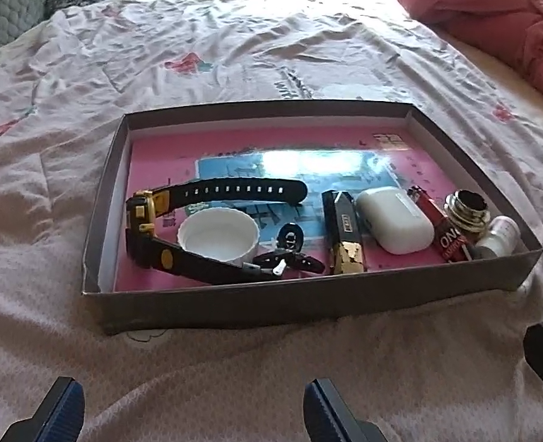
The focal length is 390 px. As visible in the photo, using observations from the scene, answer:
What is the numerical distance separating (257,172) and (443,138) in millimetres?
188

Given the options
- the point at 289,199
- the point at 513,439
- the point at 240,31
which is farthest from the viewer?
the point at 240,31

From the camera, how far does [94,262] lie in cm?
20.7

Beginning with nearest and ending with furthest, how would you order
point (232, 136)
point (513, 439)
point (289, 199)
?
point (513, 439)
point (289, 199)
point (232, 136)

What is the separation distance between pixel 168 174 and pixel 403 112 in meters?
0.258

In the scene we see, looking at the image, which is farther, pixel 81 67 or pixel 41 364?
pixel 81 67

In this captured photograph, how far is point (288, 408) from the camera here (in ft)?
0.583

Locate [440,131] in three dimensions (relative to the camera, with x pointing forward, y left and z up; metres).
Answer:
(0.353, -0.168, 0.091)

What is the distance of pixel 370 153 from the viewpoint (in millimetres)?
359

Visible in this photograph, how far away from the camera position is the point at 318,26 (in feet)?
2.309

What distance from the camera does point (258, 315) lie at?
20.5 centimetres

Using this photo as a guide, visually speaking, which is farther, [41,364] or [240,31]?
[240,31]

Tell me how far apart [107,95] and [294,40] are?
33.9 centimetres

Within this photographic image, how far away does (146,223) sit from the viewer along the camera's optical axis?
8.40 inches

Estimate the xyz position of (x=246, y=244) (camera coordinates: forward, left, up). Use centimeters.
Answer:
(23.3, 1.5, -1.4)

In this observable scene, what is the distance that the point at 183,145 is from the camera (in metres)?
0.349

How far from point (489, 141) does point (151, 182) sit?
1.290 ft

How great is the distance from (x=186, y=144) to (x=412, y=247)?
0.216m

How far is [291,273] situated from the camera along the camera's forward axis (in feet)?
0.769

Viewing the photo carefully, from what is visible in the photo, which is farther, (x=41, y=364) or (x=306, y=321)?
(x=306, y=321)

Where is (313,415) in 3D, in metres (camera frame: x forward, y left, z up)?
(0.104, -0.014, -0.056)

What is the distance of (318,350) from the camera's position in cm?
20.4

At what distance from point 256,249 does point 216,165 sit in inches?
4.62
